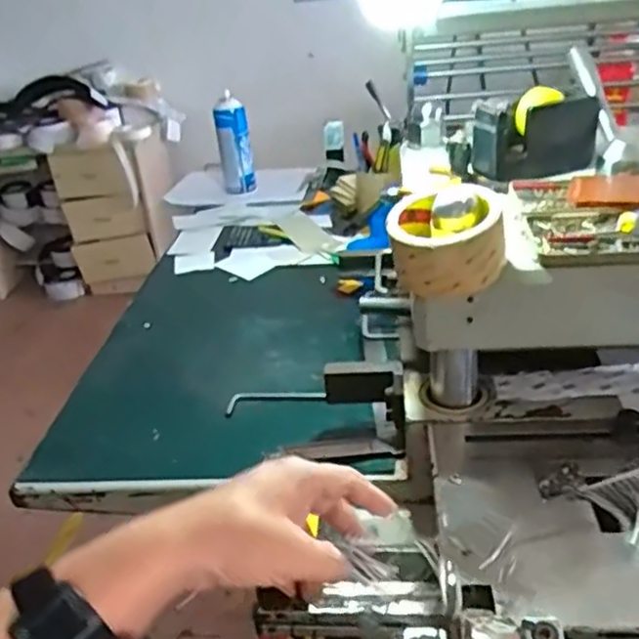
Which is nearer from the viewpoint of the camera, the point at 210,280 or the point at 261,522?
the point at 261,522

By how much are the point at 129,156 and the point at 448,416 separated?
2153 mm

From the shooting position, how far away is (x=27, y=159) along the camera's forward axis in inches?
100.57

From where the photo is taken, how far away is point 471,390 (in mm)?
633

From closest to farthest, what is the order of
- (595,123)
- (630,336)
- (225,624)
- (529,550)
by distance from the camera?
(529,550), (630,336), (595,123), (225,624)

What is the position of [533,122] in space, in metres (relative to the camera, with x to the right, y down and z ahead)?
(0.225, -0.206, 0.711)

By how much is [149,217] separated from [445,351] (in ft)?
7.270

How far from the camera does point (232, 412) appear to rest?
2.524 feet

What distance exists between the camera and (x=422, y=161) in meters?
0.874

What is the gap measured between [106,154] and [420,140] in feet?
6.656

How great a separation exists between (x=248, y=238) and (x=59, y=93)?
6.146ft

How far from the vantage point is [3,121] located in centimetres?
242.8

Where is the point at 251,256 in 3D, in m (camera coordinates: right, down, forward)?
(-0.114, -0.106, 1.136)

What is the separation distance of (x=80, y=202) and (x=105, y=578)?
2.450 meters

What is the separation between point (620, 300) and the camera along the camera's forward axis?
1.815 ft

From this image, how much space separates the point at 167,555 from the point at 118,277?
244.4 cm

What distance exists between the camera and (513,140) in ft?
2.350

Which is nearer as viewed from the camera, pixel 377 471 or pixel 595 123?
pixel 377 471

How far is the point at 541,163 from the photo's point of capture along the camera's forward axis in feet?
2.397

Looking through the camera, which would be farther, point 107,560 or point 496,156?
point 496,156

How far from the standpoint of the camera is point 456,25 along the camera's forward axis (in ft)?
3.282

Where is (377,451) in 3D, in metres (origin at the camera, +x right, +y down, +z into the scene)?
(0.058, 0.133, 0.680)

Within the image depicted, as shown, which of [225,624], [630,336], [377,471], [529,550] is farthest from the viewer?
[225,624]
